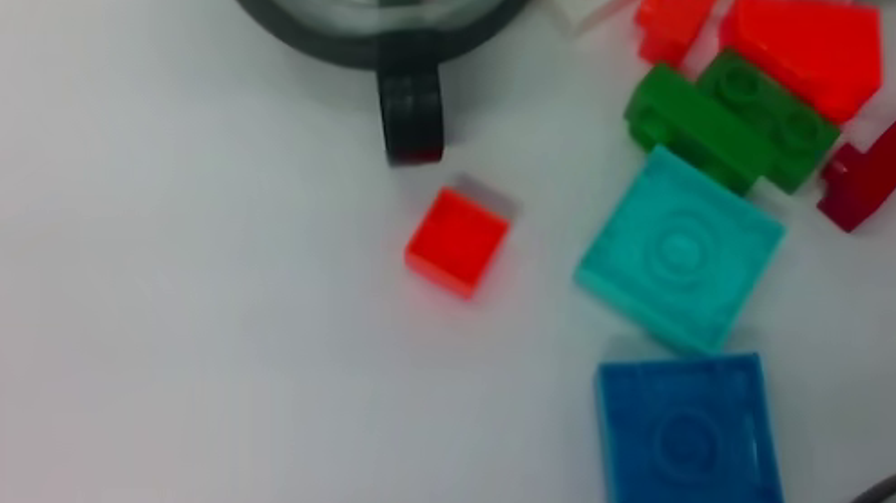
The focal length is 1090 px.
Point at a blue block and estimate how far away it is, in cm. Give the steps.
Position in the image: (690, 444)
Opposite edges: (604, 456), (771, 440)
Size in pixels = √((771 - 604)² + (456 - 440)²) = 168 px
Physical size ≈ 3.2 cm
Distance from the camera = focal length · physical size / size in pixels = 1090 · 3.2 / 168 = 20.8 cm
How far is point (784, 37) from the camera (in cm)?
23.5
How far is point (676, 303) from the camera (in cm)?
21.2
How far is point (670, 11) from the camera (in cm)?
23.5
